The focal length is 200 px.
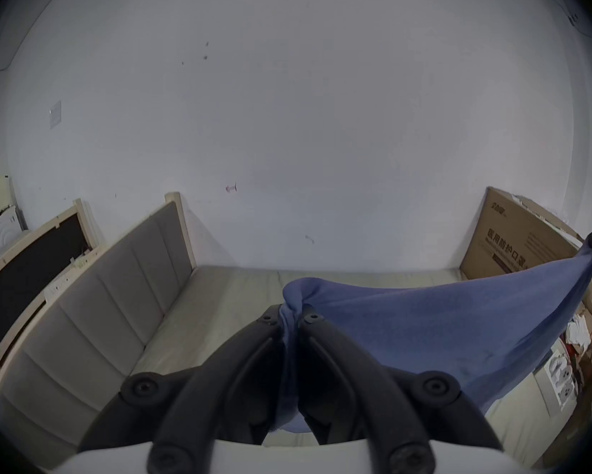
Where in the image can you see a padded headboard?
(100, 303)

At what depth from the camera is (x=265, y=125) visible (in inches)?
26.05

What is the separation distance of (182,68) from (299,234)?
0.873 m

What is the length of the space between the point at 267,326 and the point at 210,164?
0.802m

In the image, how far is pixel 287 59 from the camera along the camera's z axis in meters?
0.531

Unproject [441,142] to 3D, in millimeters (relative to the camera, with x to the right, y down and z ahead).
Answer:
(615, -380, 647)

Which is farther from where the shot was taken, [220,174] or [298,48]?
[220,174]

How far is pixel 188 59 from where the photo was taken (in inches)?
20.11

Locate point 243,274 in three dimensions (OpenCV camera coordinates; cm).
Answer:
(-24.5, 17.8, 93.2)

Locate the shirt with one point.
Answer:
(448, 323)

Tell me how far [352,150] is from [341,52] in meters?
0.379

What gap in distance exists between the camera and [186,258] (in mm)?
861

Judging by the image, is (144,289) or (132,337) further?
(144,289)

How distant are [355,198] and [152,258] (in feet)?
2.687

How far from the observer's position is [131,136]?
658 mm

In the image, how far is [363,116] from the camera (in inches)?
24.79

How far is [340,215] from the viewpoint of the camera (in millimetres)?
836

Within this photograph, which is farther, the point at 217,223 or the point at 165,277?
the point at 217,223

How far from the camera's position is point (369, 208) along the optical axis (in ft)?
2.674
